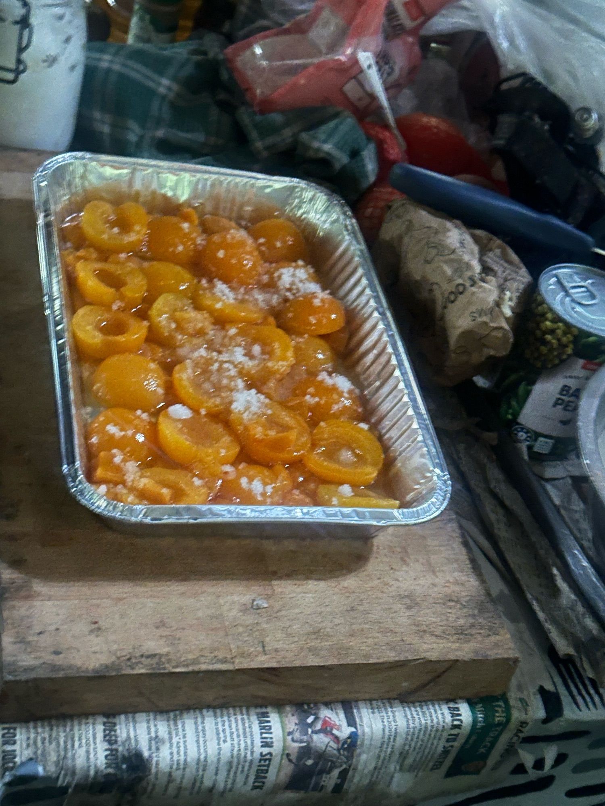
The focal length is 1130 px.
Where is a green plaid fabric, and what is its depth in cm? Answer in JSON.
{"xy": [209, 117], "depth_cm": 85.3}
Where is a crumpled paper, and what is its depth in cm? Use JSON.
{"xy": [452, 287], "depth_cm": 73.4}
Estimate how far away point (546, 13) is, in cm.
80.6
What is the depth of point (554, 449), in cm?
73.8
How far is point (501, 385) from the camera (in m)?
0.74
